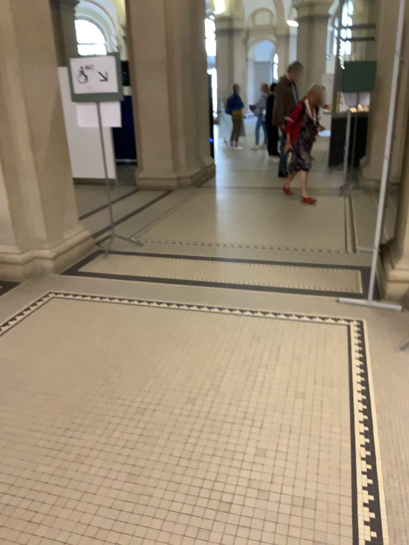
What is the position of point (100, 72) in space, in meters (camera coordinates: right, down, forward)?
(-0.94, -1.78, 4.11)

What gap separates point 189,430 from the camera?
6.97 feet

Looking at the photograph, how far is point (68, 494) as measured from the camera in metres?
1.80

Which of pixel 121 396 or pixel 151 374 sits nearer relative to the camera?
pixel 121 396

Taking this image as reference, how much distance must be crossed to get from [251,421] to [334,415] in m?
0.40

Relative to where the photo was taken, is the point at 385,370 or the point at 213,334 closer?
the point at 385,370

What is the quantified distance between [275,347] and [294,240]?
6.74 feet

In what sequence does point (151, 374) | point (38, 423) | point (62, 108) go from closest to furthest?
1. point (38, 423)
2. point (151, 374)
3. point (62, 108)

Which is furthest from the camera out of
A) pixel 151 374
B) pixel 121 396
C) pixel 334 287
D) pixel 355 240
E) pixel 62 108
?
pixel 355 240

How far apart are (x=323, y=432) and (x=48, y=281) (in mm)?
2700

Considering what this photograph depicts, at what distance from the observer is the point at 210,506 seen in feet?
5.64

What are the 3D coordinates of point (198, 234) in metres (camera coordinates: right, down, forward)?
(-0.08, -0.40, 4.95)

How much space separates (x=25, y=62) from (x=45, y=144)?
0.65m

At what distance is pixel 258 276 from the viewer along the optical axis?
390cm

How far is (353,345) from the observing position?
2.77 metres

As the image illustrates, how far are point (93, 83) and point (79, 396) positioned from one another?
9.71 ft

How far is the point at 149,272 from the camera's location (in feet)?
13.3

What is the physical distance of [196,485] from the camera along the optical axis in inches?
71.5

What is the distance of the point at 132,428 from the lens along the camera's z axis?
7.04 ft

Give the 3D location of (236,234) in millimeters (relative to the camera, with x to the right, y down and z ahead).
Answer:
(333, -393, 4898)

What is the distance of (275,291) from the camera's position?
3586mm

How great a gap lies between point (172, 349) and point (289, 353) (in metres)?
0.71

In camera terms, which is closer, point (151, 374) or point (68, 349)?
point (151, 374)
